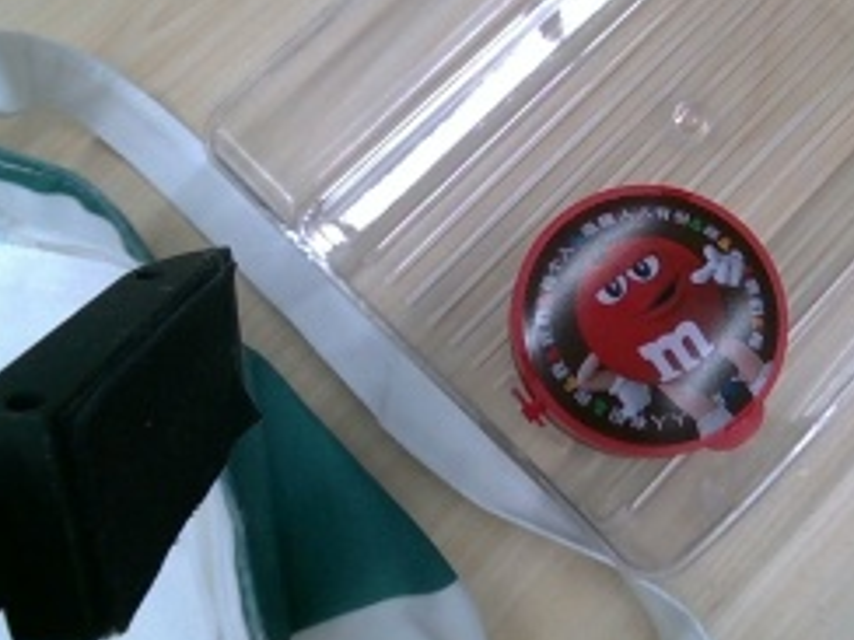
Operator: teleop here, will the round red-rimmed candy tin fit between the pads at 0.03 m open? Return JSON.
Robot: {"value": false}
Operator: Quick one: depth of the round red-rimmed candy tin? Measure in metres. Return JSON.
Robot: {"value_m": 0.176}
